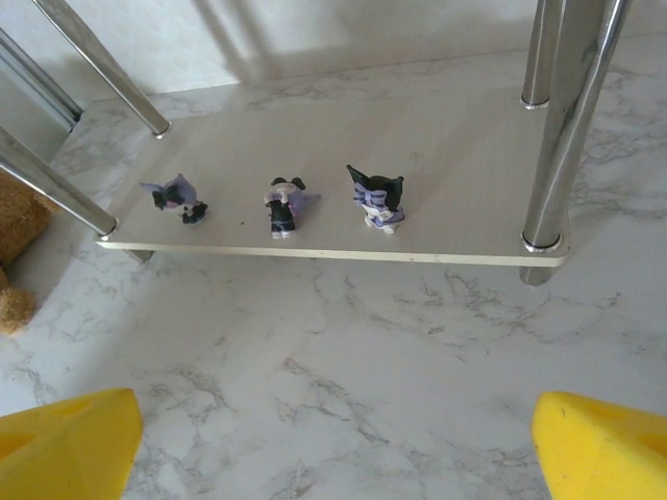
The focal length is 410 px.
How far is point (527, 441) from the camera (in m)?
0.315
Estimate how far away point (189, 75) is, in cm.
68.1
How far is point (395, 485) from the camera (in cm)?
32.5
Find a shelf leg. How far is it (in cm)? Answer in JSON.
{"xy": [64, 18], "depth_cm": 41.2}
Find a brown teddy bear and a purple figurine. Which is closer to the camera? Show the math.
Brown teddy bear: at (26, 210), depth ≈ 57.1 cm
Purple figurine: at (174, 197), depth ≈ 40.0 cm
Compare the depths: 40.0 < 57.1
Closer to the camera: purple figurine
